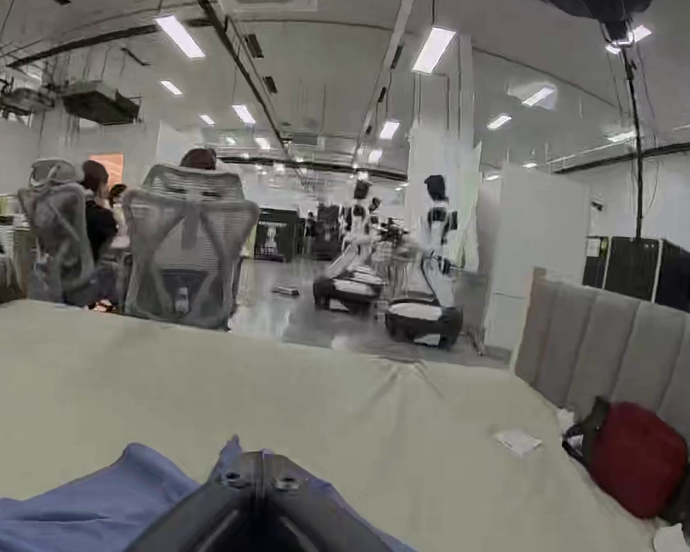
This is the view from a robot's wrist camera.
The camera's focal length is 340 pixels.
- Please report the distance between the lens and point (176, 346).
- 87.7 cm.
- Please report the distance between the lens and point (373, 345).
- 286.6 cm.
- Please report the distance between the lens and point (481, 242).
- 348.4 cm.
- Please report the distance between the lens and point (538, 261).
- 296.5 cm.
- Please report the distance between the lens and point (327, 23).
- 557.2 cm.
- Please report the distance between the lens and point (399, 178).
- 750.8 cm.
